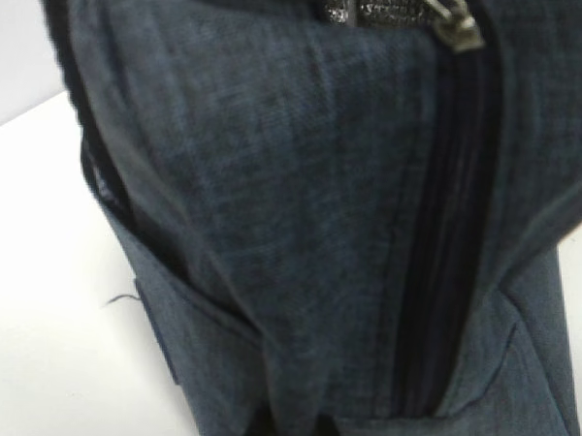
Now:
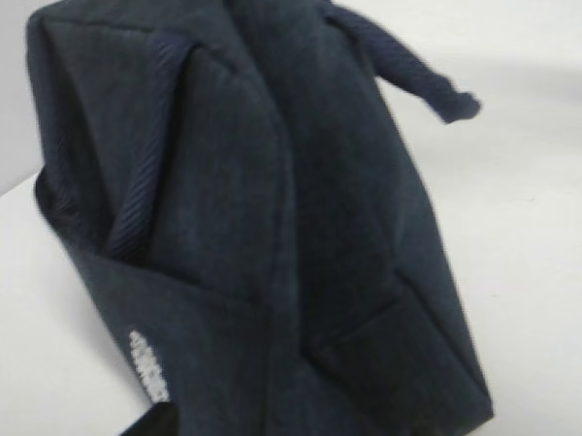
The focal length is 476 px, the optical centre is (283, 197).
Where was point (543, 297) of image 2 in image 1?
out of view
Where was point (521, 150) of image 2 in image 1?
out of view
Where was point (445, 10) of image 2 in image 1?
out of view
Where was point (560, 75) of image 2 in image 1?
out of view
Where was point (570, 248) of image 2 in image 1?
out of view
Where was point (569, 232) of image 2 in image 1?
out of view
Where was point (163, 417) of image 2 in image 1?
on the gripper
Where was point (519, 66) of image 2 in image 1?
out of view
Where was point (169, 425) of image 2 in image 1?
on the gripper
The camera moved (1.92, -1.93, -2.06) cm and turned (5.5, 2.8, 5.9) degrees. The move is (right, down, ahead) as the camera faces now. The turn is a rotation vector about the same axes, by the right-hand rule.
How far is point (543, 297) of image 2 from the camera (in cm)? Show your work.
In image 1: out of view, so can't triangulate
Estimated depth ≈ 27.1 cm
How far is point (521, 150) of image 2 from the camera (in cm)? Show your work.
In image 1: out of view, so can't triangulate
Estimated depth ≈ 36.9 cm
